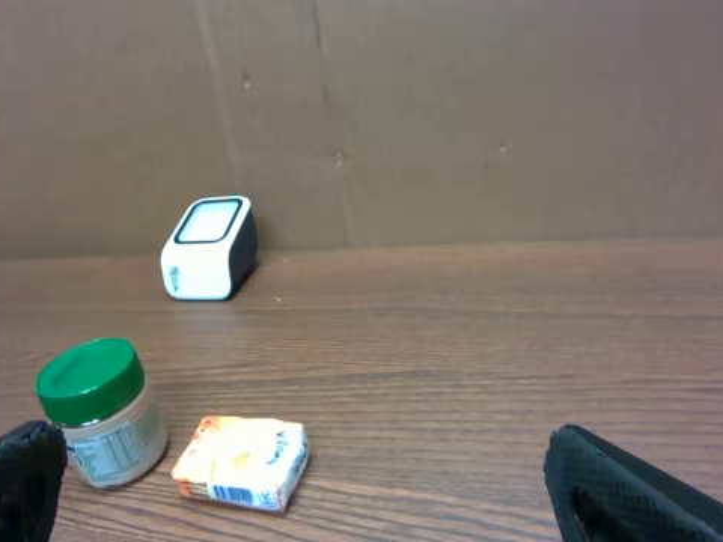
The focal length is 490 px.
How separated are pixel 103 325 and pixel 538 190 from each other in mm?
527

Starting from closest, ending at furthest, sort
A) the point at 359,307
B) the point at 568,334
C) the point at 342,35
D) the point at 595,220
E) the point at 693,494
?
the point at 693,494 < the point at 568,334 < the point at 359,307 < the point at 342,35 < the point at 595,220

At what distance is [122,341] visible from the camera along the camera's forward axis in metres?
0.335

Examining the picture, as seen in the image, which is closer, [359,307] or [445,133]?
[359,307]

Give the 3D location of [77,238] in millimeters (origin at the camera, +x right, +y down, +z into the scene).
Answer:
(-473, -54, 770)

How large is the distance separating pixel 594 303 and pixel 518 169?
0.183 metres

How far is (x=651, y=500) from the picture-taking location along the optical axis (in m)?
0.073

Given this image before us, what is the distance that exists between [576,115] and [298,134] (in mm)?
314

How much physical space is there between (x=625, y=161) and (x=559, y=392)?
309 mm

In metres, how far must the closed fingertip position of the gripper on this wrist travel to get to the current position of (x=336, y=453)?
0.258

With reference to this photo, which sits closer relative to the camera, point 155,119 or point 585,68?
point 585,68

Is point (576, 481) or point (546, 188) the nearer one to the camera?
point (576, 481)

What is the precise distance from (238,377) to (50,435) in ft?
1.160

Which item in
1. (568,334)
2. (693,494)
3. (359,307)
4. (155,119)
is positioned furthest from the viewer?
(155,119)

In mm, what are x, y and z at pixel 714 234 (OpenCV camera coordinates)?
(385, -40, 570)

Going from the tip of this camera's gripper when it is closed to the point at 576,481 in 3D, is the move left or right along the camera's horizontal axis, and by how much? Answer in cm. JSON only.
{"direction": "right", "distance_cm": 4.7}

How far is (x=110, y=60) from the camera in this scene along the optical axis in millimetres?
614

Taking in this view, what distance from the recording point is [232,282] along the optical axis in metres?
0.559

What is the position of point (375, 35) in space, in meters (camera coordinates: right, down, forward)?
(0.015, -0.261, 0.541)

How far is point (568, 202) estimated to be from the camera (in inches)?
23.01

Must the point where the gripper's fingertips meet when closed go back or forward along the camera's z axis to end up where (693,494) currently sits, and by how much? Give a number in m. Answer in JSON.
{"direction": "back", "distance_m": 0.023}

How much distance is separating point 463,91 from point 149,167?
43.7 centimetres

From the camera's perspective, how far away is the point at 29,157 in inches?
28.26

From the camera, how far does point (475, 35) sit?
1.719 ft

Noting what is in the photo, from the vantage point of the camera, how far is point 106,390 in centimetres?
29.4

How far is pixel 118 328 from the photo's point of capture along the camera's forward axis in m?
0.525

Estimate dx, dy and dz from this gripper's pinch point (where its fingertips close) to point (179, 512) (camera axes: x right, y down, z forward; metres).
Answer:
(-0.107, 0.121, 0.208)
